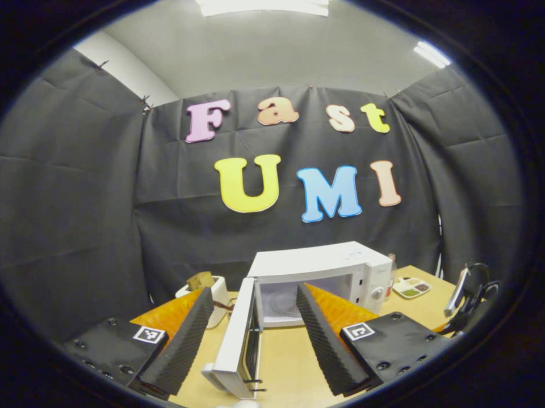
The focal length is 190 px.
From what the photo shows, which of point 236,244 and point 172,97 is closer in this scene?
point 236,244

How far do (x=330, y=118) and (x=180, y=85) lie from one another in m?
2.223

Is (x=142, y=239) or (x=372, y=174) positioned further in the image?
(x=372, y=174)

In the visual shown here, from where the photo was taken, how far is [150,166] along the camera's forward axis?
0.831 m

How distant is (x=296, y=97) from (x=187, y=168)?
0.903 metres

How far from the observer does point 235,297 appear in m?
0.743

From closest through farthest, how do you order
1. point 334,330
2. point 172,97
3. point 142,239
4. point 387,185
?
point 334,330
point 142,239
point 387,185
point 172,97

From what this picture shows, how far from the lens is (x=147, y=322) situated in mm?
66

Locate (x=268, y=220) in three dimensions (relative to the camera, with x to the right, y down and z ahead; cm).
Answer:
(-2.0, 9.1, 89.6)

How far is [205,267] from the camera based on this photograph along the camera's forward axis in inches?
32.23

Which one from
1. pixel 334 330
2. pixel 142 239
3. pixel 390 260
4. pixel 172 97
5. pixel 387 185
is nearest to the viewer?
pixel 334 330

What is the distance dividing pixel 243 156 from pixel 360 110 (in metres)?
0.945

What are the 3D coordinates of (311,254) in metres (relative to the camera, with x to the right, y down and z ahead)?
(0.144, 0.205, 0.626)

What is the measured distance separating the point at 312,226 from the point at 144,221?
887 millimetres

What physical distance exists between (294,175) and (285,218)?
260mm

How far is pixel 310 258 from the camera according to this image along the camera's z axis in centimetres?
57.7

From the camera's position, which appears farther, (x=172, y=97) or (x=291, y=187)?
(x=172, y=97)

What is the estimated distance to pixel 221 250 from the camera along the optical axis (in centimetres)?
84.2

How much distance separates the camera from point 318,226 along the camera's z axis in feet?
3.006

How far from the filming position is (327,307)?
10.2cm

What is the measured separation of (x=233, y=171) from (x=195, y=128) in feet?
1.400

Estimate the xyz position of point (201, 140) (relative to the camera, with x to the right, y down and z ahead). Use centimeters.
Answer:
(-40.2, -42.4, 94.1)

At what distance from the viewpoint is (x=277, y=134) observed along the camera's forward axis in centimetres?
98.3
